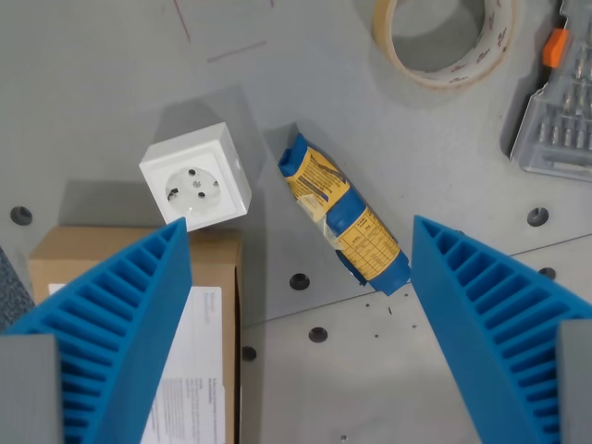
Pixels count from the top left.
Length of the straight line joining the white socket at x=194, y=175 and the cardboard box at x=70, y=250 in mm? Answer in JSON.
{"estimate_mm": 112}

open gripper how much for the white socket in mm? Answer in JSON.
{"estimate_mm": 69}

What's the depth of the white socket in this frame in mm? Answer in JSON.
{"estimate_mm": 416}

